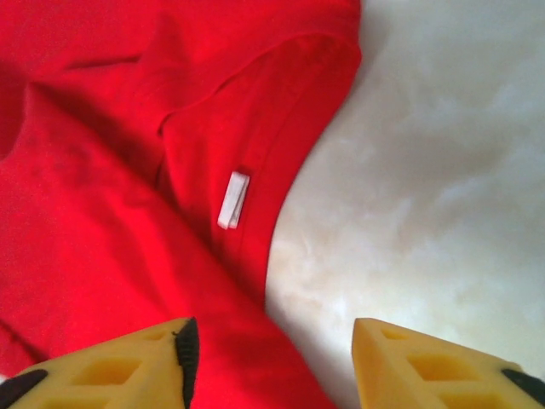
In the plane at right angles to the fingers, the tool must move to align with the red cloth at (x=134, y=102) by 8.3cm to the left and 4.2cm up.
The Euclidean distance from the gripper fingertips to the white label is 8.3cm.
The forward offset of the red cloth from the gripper's fingertips along the tool axis is 13.9cm.
